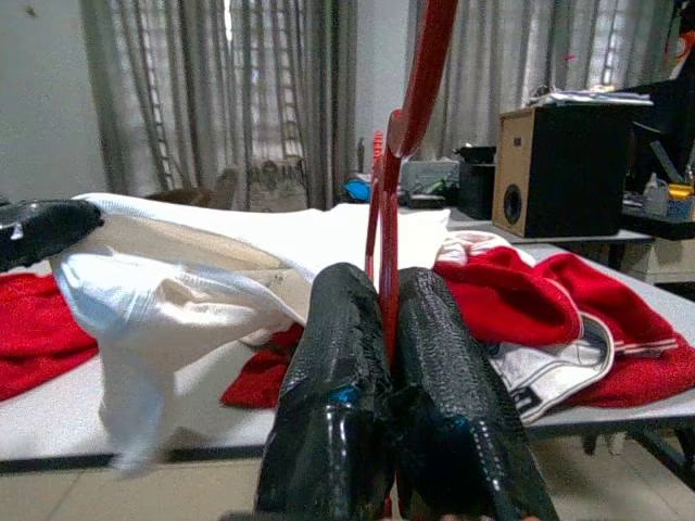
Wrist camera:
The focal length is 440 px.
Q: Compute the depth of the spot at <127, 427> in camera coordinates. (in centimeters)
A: approx. 34.7 centimeters
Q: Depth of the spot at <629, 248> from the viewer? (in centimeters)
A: approx. 121.5 centimeters
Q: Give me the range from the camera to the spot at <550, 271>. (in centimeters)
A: approx. 49.1 centimeters
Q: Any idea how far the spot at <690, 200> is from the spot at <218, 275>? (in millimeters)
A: approx. 1364 millimeters
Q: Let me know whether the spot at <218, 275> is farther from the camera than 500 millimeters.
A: no
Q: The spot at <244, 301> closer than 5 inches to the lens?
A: no
